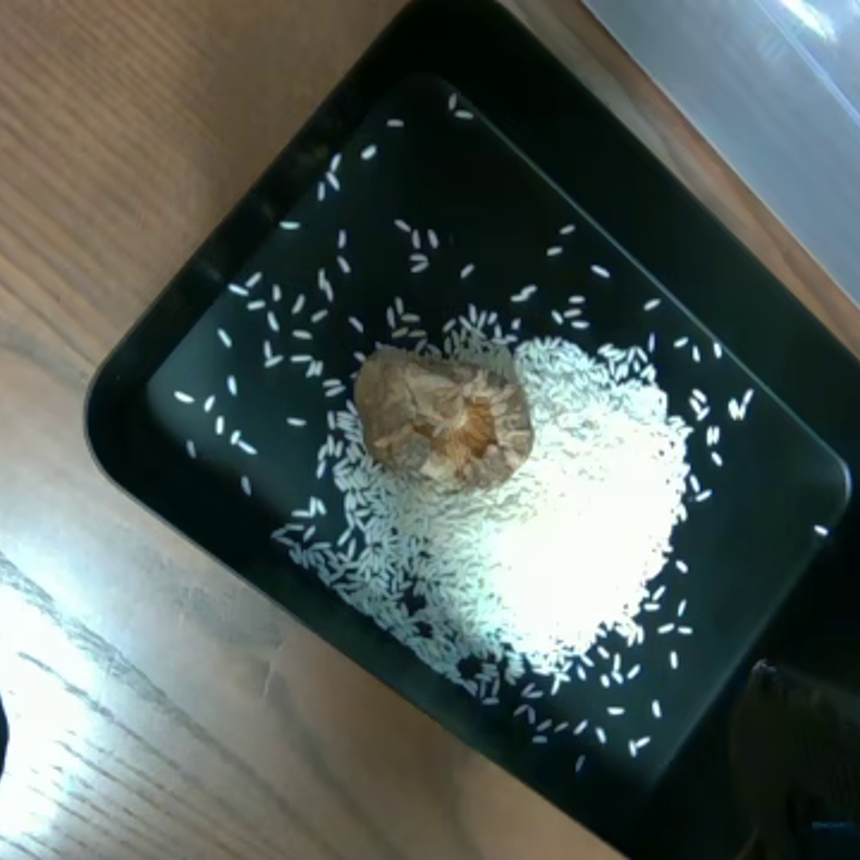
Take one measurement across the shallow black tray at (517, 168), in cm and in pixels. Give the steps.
Real size ≈ 28.0 cm
Edges: (248, 197), (838, 679)
Size in the image = sqrt((838 - 248)^2 + (679 - 197)^2) = 762 px
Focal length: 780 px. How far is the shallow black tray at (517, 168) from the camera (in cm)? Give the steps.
Distance from the camera = focal length * real size / size in the image = 780 * 28.0 / 762 = 28.7 cm
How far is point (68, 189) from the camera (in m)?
0.252
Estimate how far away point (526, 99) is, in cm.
26.1
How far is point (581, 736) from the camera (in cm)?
29.6
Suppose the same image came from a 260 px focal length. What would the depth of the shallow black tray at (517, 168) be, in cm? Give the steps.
Distance from the camera = focal length * real size / size in the image = 260 * 28.0 / 762 = 9.6 cm
